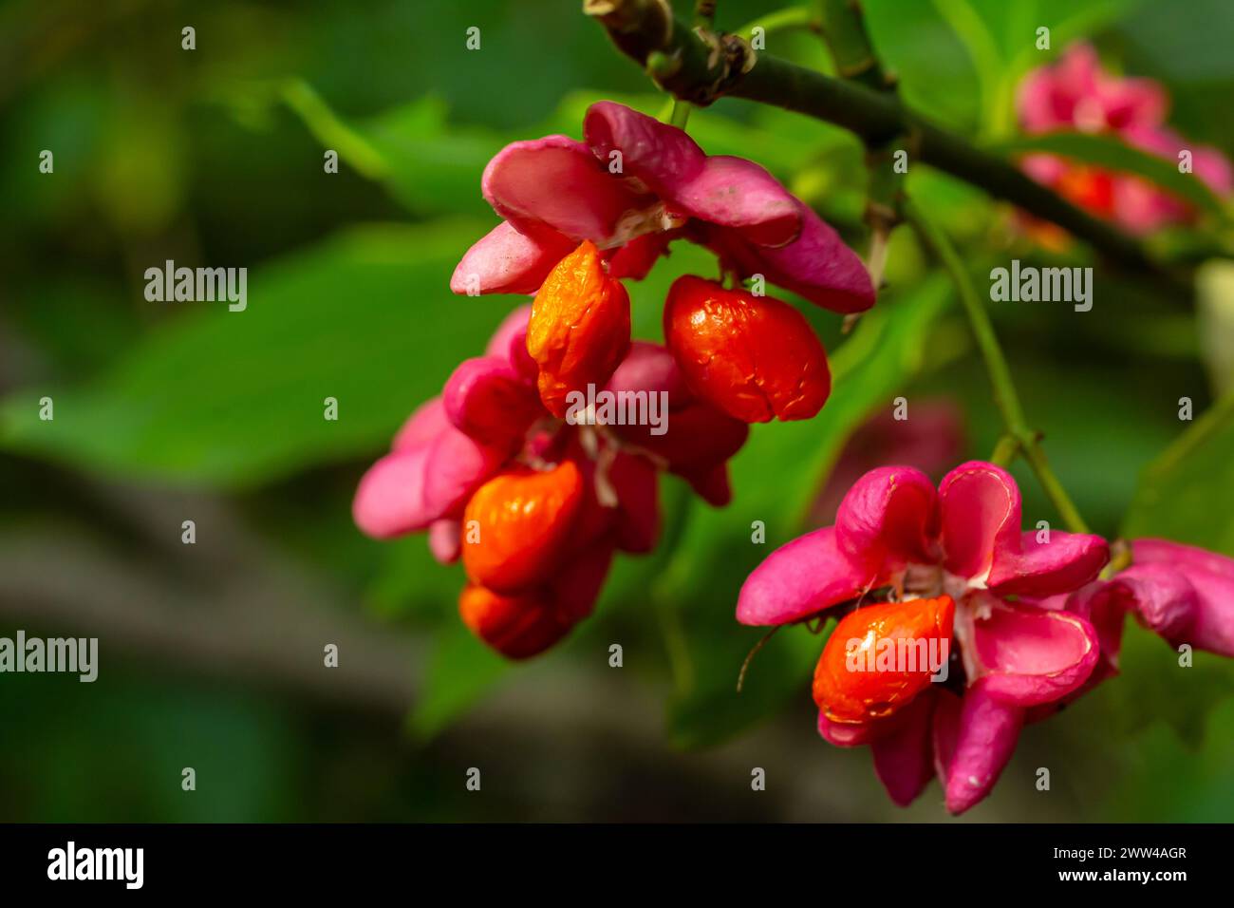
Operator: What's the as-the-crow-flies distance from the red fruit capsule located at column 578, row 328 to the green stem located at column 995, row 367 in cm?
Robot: 2.3 centimetres
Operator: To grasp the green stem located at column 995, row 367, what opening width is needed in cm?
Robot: 0.1 centimetres
